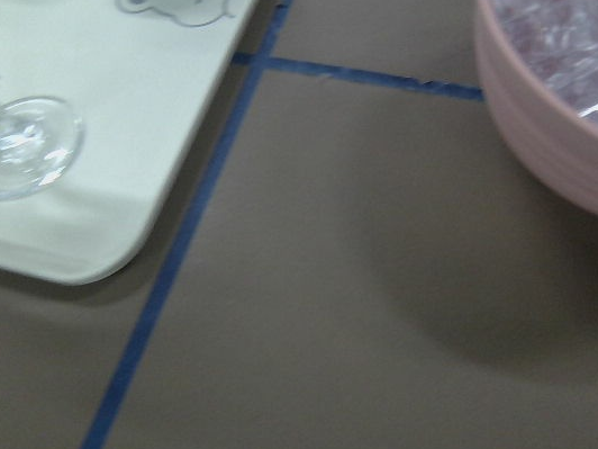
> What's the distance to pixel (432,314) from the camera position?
Around 25.0cm
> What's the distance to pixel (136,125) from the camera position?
Around 31.7cm
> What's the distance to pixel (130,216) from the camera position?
Around 28.8cm
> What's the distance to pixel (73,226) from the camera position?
Around 28.9cm
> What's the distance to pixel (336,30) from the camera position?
Around 34.4cm
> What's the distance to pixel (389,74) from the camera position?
Around 32.3cm
